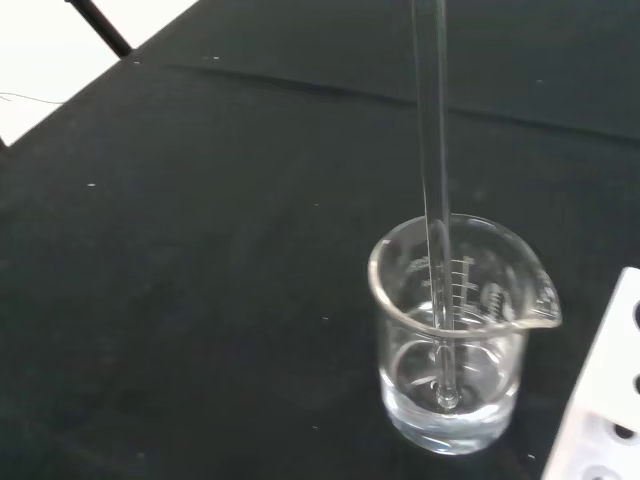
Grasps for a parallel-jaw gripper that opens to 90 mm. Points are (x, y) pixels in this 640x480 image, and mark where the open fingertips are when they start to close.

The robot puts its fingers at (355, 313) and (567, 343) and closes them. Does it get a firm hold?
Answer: Yes

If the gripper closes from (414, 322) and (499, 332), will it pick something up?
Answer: No

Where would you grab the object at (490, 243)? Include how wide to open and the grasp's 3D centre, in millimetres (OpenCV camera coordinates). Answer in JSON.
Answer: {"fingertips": [[355, 305], [568, 326]], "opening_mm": 90, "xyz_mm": [58, 32, 267]}

